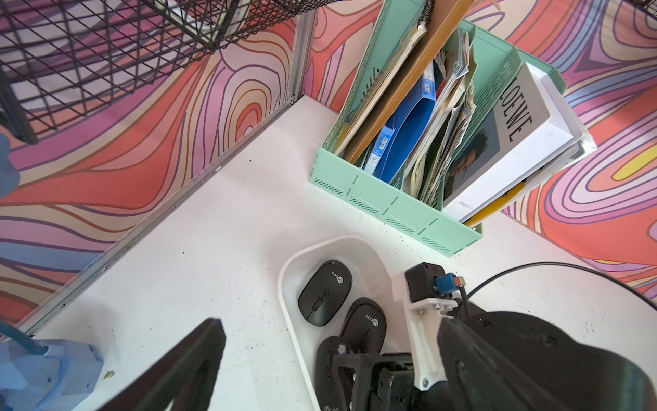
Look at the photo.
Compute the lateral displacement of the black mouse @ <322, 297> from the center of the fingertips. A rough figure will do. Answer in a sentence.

It's 1 cm left.

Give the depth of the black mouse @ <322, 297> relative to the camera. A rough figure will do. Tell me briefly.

Looks like 33 cm.

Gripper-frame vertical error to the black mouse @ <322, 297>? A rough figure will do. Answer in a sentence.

Shift 17 cm down.

